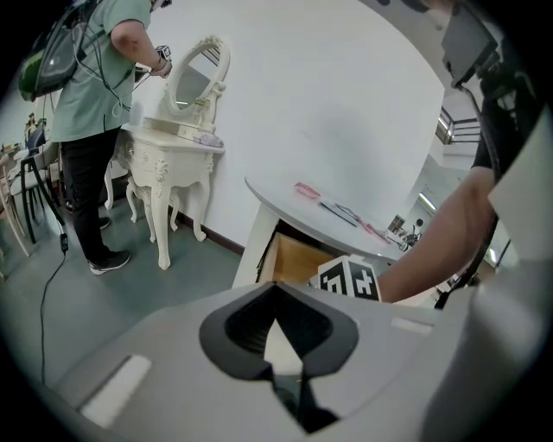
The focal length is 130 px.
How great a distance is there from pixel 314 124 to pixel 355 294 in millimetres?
816

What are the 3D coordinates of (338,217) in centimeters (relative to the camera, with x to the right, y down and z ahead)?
(19.4, -1.1, 37.7)

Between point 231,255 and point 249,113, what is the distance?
1053 millimetres

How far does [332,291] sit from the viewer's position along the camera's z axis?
15.2 cm

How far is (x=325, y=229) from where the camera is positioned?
246mm

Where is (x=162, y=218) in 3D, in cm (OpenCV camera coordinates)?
(-57.7, -1.0, 55.2)

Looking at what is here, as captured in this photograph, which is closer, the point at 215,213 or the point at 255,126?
the point at 255,126

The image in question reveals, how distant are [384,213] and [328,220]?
0.731m

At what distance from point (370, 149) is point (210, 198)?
113.4 centimetres

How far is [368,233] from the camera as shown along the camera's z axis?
1.216 ft

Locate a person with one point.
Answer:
[96, 104]

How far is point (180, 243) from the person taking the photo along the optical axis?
0.931 meters

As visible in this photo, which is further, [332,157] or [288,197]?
[332,157]

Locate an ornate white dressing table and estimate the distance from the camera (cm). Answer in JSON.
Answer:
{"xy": [176, 147], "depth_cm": 44.8}

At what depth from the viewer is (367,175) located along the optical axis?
2.188 ft

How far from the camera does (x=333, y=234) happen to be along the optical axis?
24.0 centimetres

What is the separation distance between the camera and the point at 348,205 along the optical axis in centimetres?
70.7

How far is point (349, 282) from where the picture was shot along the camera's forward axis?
135mm

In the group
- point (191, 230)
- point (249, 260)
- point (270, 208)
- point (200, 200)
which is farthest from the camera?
point (191, 230)
